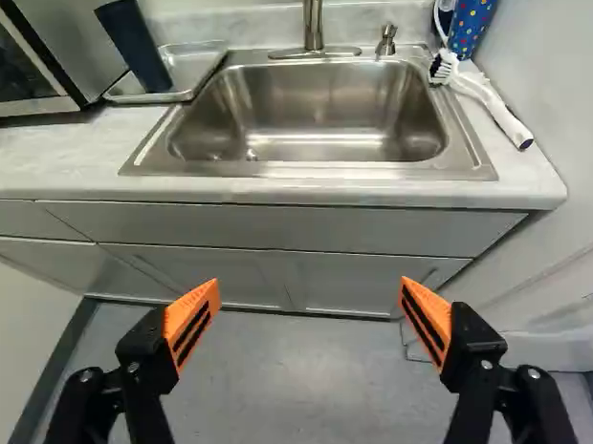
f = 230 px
1. need distance pixel 294,226 to the white brush @ 490,98
44.6 cm
2. Assess if the white brush @ 490,98 is at a larger distance from the camera than the dark blue cup @ 137,47. Reply YES or NO.
NO
3. Find the distance between the steel sink basin @ 308,115 and the camera.
74.5 cm
4. Relative to the blue dotted container @ 472,23, how far back does pixel 253,411 sit?
37.2 cm
